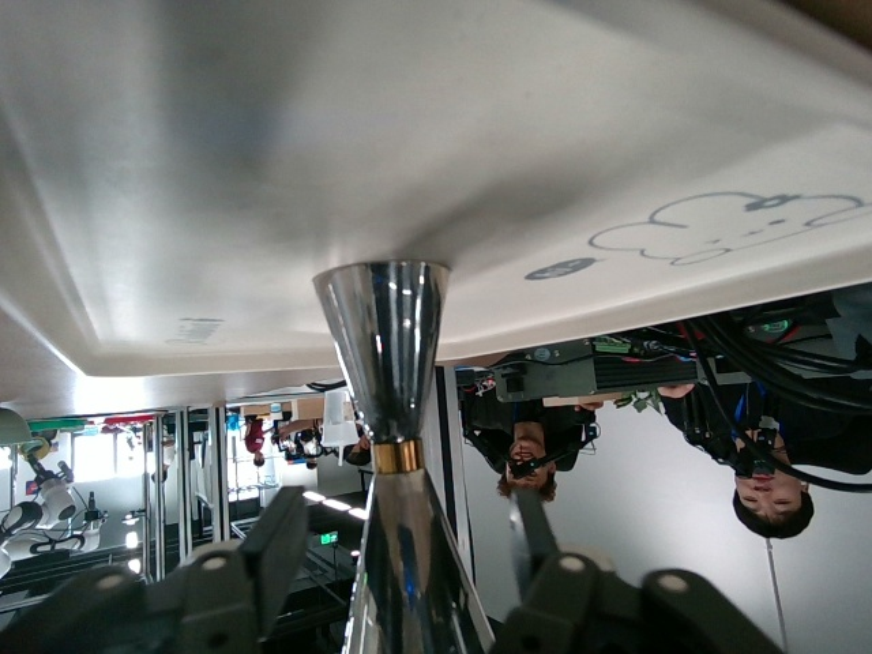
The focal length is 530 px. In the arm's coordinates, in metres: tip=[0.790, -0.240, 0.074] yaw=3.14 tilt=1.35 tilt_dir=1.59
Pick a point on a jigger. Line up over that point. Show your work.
Jigger: pixel (386, 410)
Where the gripper would land: (384, 288)
Error right in the image ≈ 0.000 m
Error up in the image ≈ 0.020 m, ignoring height (the point only appears below the landing spot because of the viewpoint)
Image right, in the arm's axes = (cos(yaw), sin(yaw)) = (cos(3.14), sin(3.14)) = (-1.000, 0.002)
Image up, in the arm's axes = (-sin(yaw), cos(yaw)) = (-0.002, -1.000)
Move = error right × image right + error up × image up = 0.000 × (-1.000, 0.002) + 0.020 × (-0.002, -1.000) = (0.000, -0.020) m
Target = tip + move = (0.790, -0.240) + (0.000, -0.020) = (0.790, -0.260) m
Length of the move = √(0.000² + (-0.020)²) = 0.02000 m
Already lined up (within 0.02 m)? 0.02000 ≥ 0.02, so no
